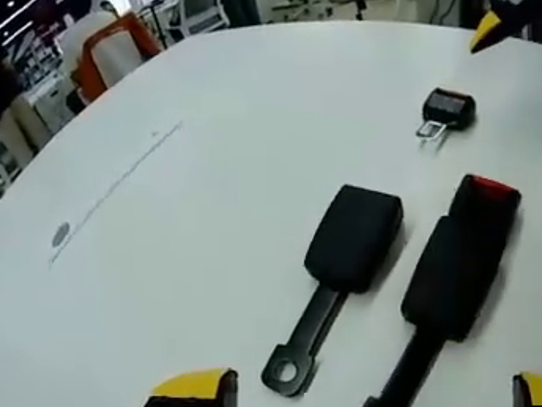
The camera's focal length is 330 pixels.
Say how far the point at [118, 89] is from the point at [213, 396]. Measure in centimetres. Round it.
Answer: Approx. 90 centimeters.
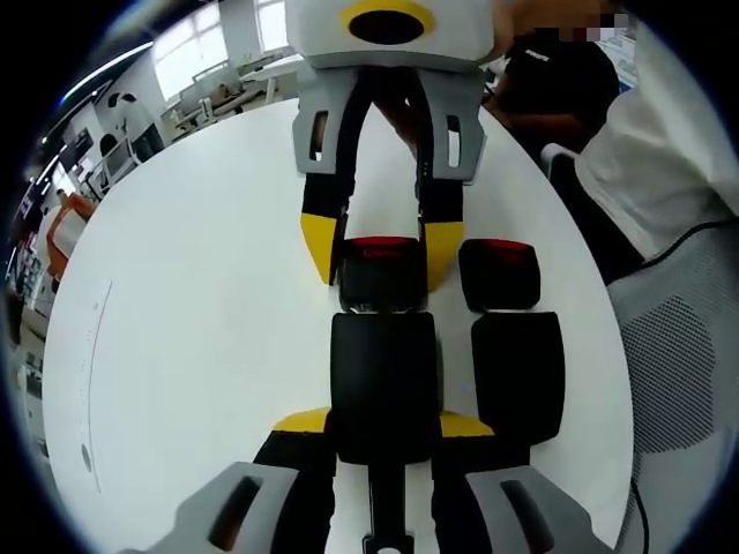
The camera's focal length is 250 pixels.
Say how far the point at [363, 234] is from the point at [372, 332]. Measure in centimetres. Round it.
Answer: Approx. 10 centimeters.
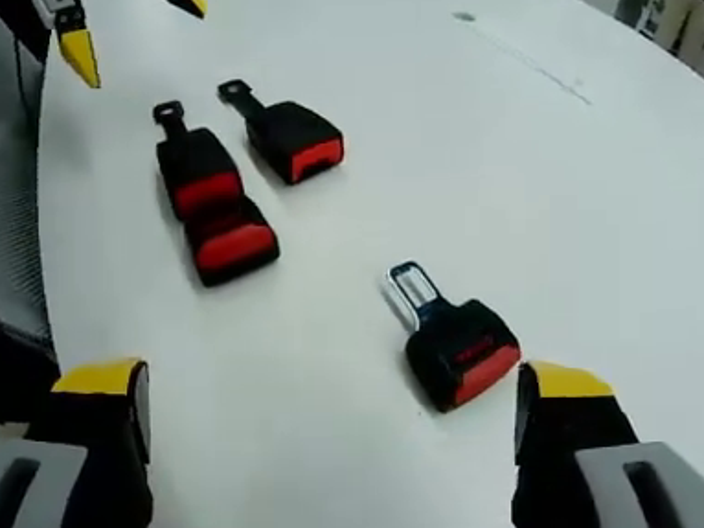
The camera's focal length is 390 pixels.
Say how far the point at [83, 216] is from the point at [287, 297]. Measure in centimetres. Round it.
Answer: Approx. 17 centimeters.
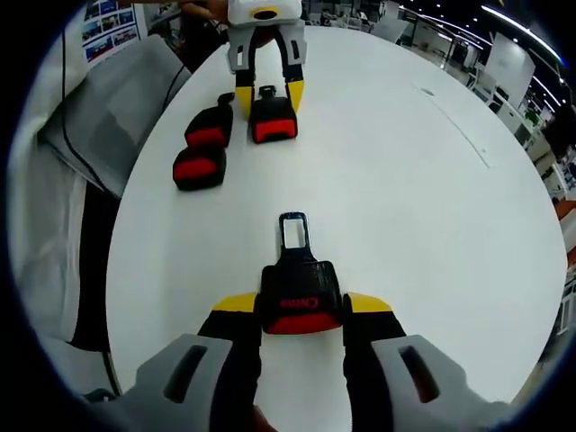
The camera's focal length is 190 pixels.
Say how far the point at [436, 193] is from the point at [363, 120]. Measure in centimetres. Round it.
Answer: Approx. 15 centimeters.
